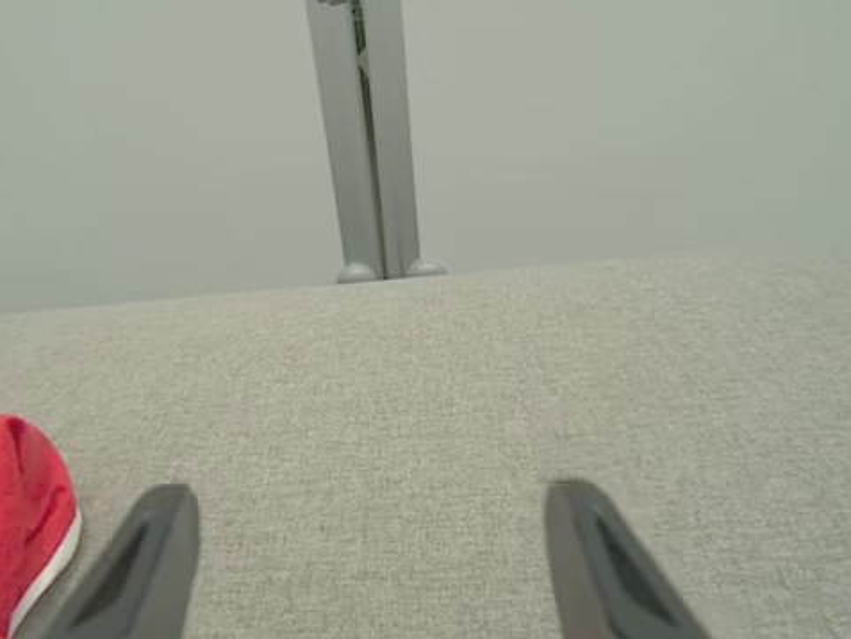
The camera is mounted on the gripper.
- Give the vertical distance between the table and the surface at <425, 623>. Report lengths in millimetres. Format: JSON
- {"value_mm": 0}
